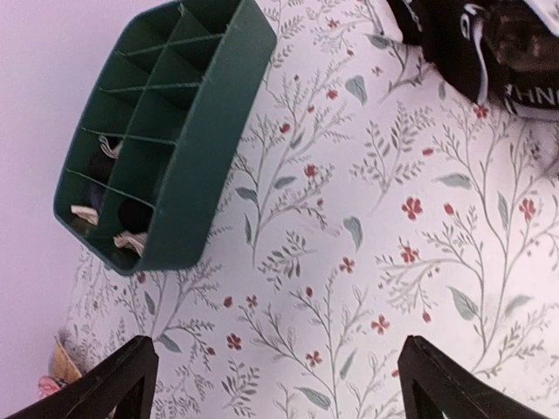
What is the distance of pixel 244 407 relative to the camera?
24.0 cm

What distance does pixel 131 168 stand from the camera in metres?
0.30

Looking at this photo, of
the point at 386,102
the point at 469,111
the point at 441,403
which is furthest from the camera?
the point at 386,102

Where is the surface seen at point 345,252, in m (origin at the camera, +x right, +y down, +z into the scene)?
(0.055, 0.038, 0.232)

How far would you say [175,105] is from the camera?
32.4 centimetres

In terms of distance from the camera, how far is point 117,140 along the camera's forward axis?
32.5 centimetres

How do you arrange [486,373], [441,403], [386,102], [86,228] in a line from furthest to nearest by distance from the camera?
[86,228] → [386,102] → [486,373] → [441,403]

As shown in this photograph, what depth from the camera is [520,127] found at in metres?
0.18

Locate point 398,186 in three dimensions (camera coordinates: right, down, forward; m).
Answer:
(0.096, -0.015, 0.223)

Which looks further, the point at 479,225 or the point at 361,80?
the point at 361,80

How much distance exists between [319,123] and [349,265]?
0.13 m

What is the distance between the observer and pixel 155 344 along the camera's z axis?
11.98 inches

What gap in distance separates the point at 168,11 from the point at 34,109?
0.22 m

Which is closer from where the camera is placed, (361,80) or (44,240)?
(361,80)

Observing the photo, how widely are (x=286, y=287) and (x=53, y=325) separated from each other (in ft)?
1.45

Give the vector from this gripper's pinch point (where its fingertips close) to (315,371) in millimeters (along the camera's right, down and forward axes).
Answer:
(32, 86, 127)

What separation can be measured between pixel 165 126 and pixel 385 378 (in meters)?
0.34

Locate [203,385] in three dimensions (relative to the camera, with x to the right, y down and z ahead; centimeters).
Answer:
(-7.7, 18.7, 26.5)

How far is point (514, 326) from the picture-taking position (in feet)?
0.52

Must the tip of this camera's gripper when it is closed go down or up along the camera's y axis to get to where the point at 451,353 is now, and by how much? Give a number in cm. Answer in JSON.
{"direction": "down", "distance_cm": 5.9}

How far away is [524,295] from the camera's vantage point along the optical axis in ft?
0.53

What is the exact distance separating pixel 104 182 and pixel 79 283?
211 millimetres

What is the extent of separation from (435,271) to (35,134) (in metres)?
0.48

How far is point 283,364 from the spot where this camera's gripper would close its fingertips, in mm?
165

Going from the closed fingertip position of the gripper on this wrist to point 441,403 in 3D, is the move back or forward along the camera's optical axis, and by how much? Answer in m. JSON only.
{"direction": "back", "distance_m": 0.031}

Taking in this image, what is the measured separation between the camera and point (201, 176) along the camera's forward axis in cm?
25.8

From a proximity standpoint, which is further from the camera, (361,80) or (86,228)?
(86,228)
